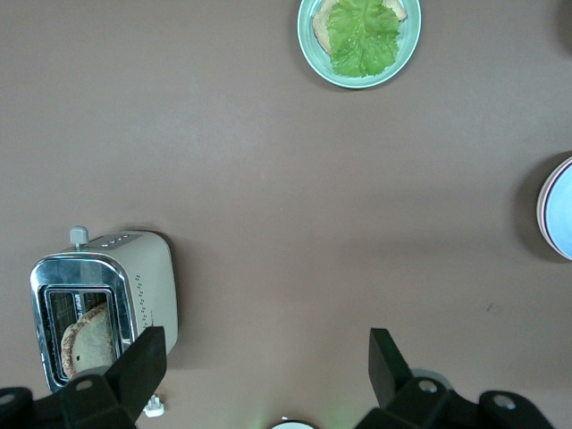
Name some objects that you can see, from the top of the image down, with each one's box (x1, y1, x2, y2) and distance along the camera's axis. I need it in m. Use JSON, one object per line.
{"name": "light blue plate", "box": [298, 0, 421, 88], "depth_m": 0.575}
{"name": "green lettuce leaf", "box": [327, 0, 400, 77], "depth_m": 0.547}
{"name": "silver toaster", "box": [30, 227, 178, 392], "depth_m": 0.506}
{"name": "bread slice", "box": [61, 303, 115, 378], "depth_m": 0.493}

